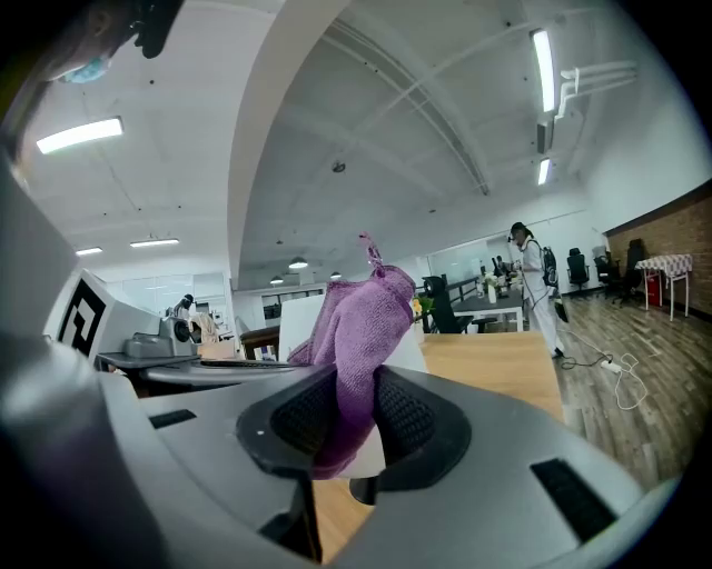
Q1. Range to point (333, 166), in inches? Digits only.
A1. 83.0

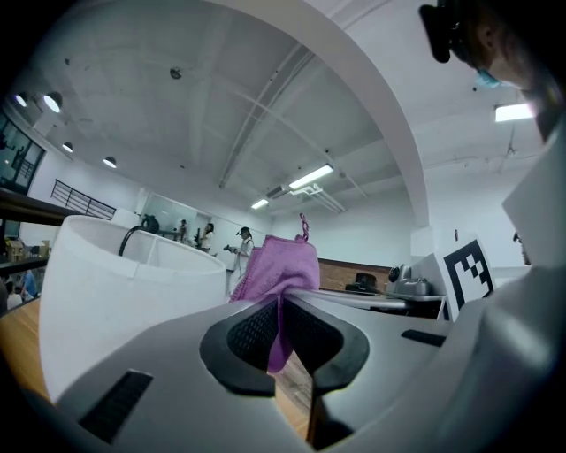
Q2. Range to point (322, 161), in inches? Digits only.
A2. 111.8

